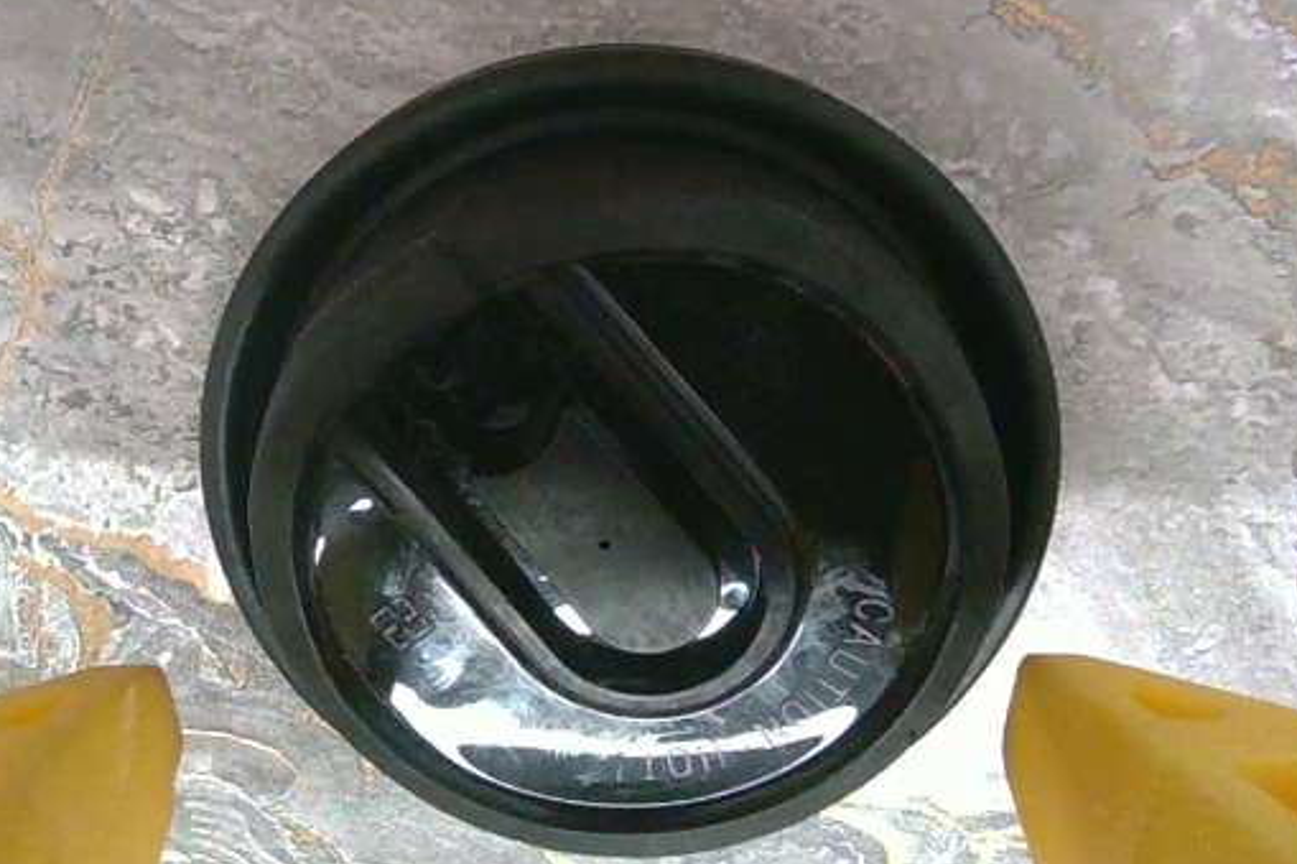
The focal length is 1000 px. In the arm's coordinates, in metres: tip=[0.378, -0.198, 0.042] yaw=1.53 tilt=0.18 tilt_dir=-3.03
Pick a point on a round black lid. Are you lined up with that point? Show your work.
Round black lid: at (635, 444)
Where the gripper would land: (587, 658)
Gap right in the image ≈ 0.005 m
Gap up in the image ≈ 0.024 m
Image right, in the arm's axes = (cos(yaw), sin(yaw)) = (cos(1.53), sin(1.53)) = (0.041, 0.999)
Image up, in the arm's axes = (-sin(yaw), cos(yaw)) = (-0.999, 0.041)
Move = gap right · image right + gap up · image up = 0.005 · (0.041, 0.999) + 0.024 · (-0.999, 0.041) = (-0.024, 0.006) m
Target = tip + move = (0.378, -0.198) + (-0.024, 0.006) = (0.354, -0.192) m
Distance to move = √((-0.024)² + 0.006²) = 0.025 m
Lined up (within 0.02 m)? 0.025 ≥ 0.02, so no
